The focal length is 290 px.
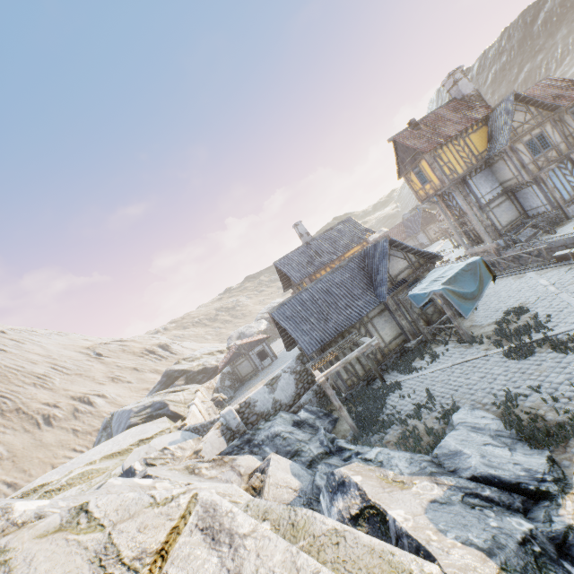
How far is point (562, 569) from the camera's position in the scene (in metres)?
4.74

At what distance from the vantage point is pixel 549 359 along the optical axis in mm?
9891

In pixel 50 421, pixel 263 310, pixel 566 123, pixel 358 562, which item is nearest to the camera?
pixel 358 562

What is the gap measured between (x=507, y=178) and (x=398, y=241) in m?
13.4

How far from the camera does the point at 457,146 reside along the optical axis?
22.7m

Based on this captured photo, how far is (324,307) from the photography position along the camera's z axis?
17.4 meters

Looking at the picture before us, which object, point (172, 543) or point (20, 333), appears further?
point (20, 333)

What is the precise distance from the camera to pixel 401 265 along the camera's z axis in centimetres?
1772

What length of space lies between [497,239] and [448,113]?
11.4 m

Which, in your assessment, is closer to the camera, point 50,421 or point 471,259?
point 471,259

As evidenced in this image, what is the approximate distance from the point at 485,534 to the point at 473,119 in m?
27.3

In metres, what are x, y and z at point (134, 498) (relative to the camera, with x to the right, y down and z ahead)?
(-2.27, 3.14, 4.27)

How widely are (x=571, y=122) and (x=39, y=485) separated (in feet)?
146

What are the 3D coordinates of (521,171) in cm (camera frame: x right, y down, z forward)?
(1737, -853, 2125)

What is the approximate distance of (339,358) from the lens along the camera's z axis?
16.1m

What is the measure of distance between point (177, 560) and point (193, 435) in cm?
1653

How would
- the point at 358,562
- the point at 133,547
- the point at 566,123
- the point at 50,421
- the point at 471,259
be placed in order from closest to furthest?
1. the point at 133,547
2. the point at 358,562
3. the point at 471,259
4. the point at 566,123
5. the point at 50,421

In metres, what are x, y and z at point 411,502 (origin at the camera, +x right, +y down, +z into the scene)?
(2.62, 4.55, 6.05)

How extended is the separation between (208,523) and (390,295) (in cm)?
1497

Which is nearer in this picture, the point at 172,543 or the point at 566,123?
the point at 172,543

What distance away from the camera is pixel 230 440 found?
50.5 ft

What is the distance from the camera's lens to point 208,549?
3.72 m

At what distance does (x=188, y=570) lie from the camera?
3477 millimetres
